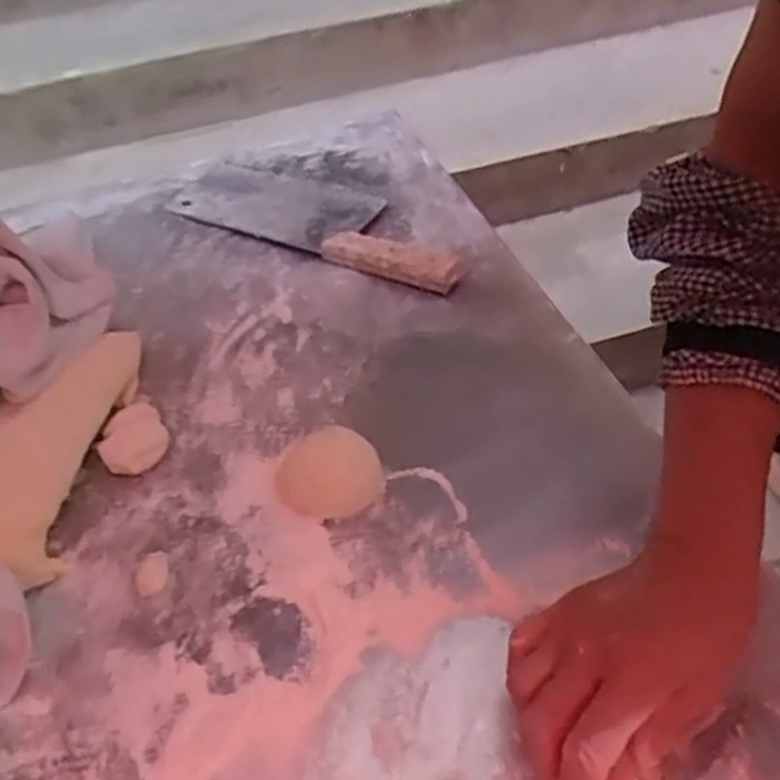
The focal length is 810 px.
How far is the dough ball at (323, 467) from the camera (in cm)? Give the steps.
Edges: (275, 476), (384, 476)
True span across the line of sight ≈ 7.1 cm
Span in pixels = 384 - 275 = 109 px
Distance from the camera = focal length × true span / span in pixels = 810 × 7.1 / 109 = 52.8 cm
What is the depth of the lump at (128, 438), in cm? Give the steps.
Edges: (100, 458), (165, 426)
True span across the line of sight ≈ 5.1 cm
Span in pixels = √((165 - 100)² + (458 - 426)²) = 72 px
Distance from the camera = focal length × true span / span in pixels = 810 × 5.1 / 72 = 57.4 cm
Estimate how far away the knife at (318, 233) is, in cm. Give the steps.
Edges: (184, 185), (464, 271)
True span across the line of sight ≈ 25.6 cm
Span in pixels = √((464 - 184)² + (271 - 185)²) = 293 px
Distance from the camera = focal length × true span / span in pixels = 810 × 25.6 / 293 = 70.8 cm
